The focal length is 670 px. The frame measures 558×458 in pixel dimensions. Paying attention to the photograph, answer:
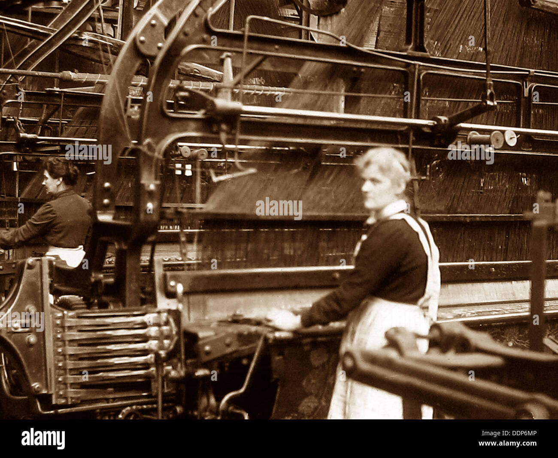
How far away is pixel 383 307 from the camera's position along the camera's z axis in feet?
8.23

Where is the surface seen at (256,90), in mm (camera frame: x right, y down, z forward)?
(-129, -811, 3902)

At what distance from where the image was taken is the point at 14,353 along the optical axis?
273 centimetres

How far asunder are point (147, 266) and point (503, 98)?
2.36 m

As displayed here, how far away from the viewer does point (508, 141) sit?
3.19m

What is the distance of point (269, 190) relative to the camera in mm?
3195

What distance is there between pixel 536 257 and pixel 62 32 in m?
3.85

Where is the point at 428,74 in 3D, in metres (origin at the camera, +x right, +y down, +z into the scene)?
(0.81, -0.83, 3.60)

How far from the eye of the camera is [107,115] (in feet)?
9.87

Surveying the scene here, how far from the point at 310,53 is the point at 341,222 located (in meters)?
0.85

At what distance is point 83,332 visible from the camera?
2771mm

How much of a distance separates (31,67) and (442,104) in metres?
2.96

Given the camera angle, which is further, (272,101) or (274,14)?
(274,14)

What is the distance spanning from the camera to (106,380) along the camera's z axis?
9.17 ft

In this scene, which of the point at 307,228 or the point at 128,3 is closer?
the point at 307,228

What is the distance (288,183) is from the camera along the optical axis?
3258 mm

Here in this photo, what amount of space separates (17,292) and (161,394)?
2.43 ft

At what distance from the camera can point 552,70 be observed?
4367mm

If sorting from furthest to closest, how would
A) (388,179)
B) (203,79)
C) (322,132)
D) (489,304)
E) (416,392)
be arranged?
(203,79) → (489,304) → (322,132) → (388,179) → (416,392)

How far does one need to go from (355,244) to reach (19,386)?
180 centimetres

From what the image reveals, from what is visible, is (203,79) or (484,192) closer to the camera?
(484,192)

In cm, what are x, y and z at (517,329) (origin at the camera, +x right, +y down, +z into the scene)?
(132, 55, 368)

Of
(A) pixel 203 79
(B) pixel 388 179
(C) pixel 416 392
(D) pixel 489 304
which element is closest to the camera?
(C) pixel 416 392
